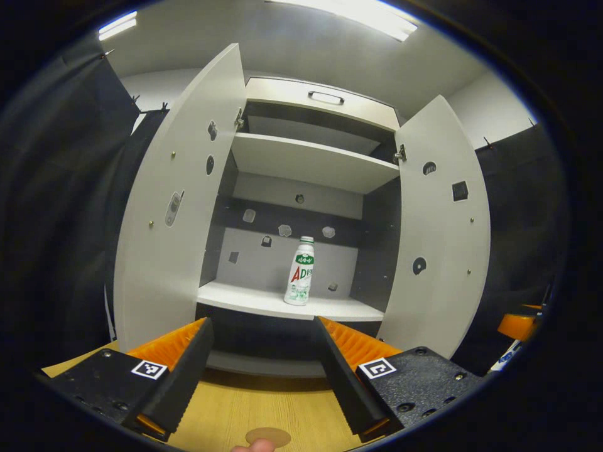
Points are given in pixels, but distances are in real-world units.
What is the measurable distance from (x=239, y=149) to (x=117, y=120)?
74.1 cm

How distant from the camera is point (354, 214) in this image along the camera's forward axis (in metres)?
0.766

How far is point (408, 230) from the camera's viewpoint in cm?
44.8

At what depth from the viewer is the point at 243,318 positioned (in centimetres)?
59.4

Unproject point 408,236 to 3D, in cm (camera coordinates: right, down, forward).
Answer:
(26.5, 2.8, 44.3)

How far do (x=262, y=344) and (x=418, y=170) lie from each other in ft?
2.339

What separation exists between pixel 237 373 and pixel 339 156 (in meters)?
0.807

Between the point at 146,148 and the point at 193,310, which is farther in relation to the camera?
the point at 146,148

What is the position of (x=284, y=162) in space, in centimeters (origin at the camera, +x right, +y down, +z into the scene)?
(-4.8, -22.3, 59.5)

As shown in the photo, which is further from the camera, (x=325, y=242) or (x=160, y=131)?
(x=325, y=242)

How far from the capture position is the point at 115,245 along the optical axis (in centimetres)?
62.0

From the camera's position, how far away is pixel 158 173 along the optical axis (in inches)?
6.82

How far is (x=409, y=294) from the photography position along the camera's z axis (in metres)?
0.376

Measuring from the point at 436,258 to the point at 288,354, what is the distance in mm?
487

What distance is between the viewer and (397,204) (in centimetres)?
53.7

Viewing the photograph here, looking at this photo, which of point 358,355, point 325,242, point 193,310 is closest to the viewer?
point 358,355

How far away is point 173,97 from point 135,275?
1.389m

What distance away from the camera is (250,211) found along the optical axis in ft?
2.299

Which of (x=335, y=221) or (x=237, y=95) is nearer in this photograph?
(x=237, y=95)

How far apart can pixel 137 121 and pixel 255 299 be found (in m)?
1.241

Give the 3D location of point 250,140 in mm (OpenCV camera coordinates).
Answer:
(-122, -252, 462)

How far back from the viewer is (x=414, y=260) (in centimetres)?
40.1

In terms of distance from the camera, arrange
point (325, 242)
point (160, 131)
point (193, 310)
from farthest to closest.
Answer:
point (325, 242) → point (193, 310) → point (160, 131)
